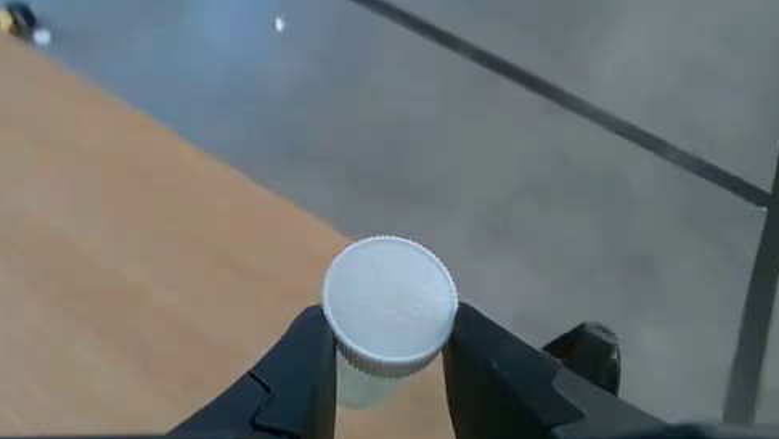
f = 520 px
Width of the white cap greater than 0.01 m? (yes/no)
Yes.
